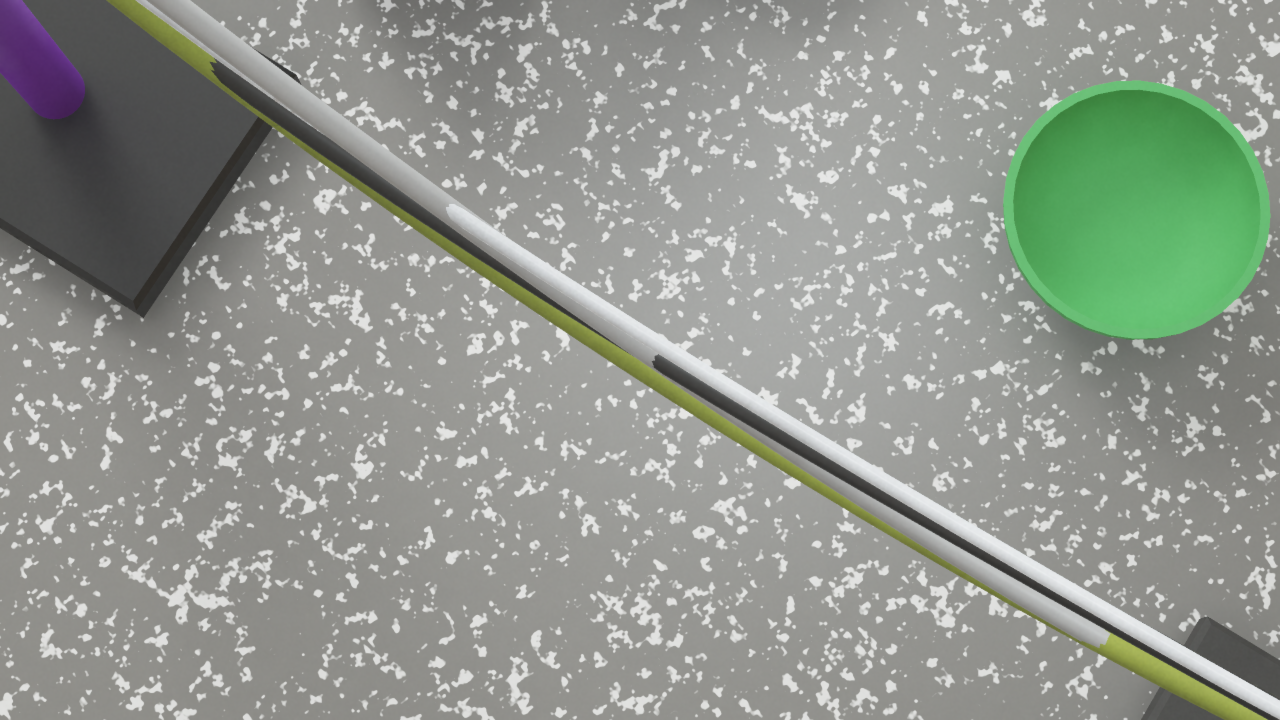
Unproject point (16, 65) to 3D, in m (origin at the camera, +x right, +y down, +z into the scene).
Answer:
(-0.185, -0.087, 0.691)

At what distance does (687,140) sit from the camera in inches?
29.79

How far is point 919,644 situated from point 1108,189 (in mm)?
158

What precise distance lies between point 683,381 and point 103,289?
25.8 centimetres

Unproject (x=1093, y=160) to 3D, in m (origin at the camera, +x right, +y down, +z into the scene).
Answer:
(0.146, -0.064, 0.749)

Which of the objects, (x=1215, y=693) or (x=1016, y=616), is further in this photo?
(x=1016, y=616)

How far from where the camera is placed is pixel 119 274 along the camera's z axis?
0.734 m

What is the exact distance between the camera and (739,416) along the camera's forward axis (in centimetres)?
54.9

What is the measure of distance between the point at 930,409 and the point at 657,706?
0.418 ft

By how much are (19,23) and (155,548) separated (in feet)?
0.558

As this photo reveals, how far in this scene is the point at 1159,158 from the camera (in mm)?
748

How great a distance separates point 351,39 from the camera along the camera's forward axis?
2.506 ft

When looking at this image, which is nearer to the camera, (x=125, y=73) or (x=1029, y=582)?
(x=1029, y=582)

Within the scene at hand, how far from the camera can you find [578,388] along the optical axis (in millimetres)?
741

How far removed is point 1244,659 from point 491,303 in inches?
10.19

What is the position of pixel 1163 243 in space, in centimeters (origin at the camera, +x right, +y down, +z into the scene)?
(16.7, -3.7, 74.5)

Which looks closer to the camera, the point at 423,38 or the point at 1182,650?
the point at 1182,650

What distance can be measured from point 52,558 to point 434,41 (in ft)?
0.677

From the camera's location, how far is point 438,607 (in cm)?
72.9

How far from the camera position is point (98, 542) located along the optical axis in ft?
2.405

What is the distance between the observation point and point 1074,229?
2.448ft
